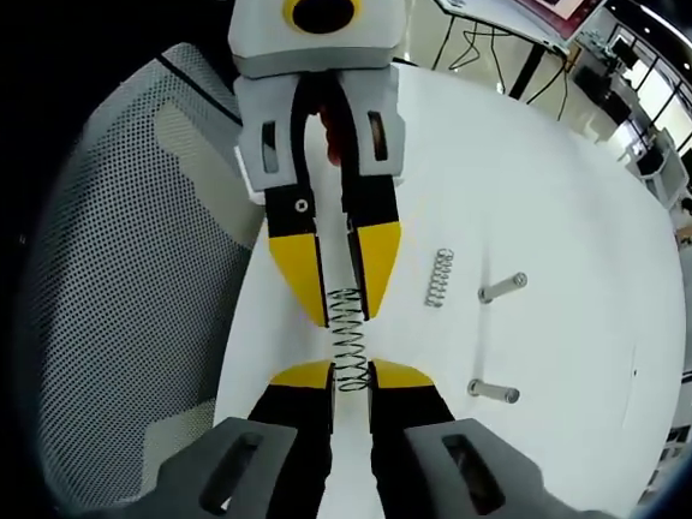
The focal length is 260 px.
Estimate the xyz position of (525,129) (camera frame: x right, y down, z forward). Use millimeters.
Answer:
(302, -214, 306)

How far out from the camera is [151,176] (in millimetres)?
140

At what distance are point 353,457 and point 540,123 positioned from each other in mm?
566

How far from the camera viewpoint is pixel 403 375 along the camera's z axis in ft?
0.307

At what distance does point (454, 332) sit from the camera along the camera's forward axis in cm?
20.0

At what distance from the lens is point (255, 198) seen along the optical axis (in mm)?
111

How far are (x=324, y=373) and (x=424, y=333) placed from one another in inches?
4.97

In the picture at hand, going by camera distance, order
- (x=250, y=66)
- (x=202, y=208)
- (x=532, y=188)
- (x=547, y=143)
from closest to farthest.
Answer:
1. (x=250, y=66)
2. (x=202, y=208)
3. (x=532, y=188)
4. (x=547, y=143)

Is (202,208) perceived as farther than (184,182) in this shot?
Yes

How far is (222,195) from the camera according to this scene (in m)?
0.209

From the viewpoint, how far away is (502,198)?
9.86 inches

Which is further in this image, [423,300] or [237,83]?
[423,300]

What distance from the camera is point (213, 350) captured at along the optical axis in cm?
21.2

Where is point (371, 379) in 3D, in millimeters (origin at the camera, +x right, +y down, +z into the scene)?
(11, 50, 99)

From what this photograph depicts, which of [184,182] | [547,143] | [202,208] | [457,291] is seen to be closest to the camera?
[184,182]

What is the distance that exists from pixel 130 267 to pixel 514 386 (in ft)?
1.108

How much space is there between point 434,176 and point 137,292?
0.981 ft

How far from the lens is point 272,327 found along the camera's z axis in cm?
19.8

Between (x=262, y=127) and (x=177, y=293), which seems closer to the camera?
(x=262, y=127)

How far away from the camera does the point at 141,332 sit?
14.3 cm

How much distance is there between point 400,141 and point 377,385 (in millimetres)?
108

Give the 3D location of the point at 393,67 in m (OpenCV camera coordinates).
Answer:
(0.025, -0.097, 0.101)

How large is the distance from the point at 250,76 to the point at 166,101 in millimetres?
107
